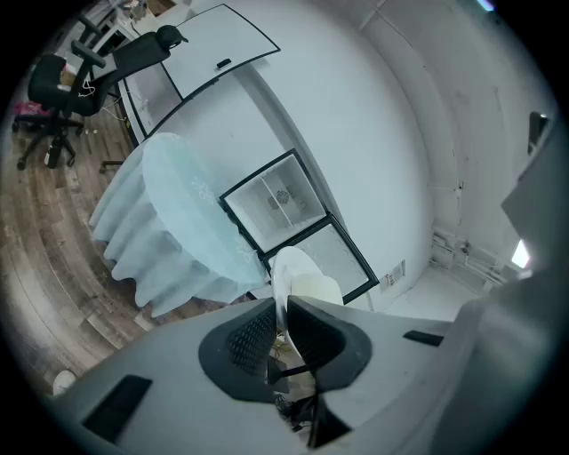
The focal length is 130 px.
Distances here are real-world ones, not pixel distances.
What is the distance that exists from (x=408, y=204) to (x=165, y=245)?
2.236 m

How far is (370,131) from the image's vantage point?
1.049 m

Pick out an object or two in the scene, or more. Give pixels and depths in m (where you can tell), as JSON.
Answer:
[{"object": "plate", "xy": [283, 271]}, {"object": "food", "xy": [317, 290]}, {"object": "open fridge", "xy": [277, 202], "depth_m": 0.859}]

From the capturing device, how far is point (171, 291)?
36.9 cm

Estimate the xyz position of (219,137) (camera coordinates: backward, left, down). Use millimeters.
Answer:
(-1008, 594, -821)

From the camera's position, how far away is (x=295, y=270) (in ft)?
0.468

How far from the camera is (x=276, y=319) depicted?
10.0 centimetres

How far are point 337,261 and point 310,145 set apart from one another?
3.121 ft

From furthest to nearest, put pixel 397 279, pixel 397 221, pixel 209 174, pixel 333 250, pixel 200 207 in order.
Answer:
pixel 397 279 > pixel 397 221 > pixel 209 174 > pixel 333 250 > pixel 200 207

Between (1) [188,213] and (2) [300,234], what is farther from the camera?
(2) [300,234]

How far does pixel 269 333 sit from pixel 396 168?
1868 millimetres

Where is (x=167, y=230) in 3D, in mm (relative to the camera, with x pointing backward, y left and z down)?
(-285, 306, 7)

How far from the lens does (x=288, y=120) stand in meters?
0.983

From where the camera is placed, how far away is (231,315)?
0.070 meters

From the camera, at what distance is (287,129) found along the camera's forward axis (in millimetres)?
1059

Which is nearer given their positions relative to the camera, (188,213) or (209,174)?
(188,213)

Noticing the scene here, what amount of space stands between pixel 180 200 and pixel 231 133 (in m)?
0.992

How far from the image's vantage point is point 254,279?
1.869 ft
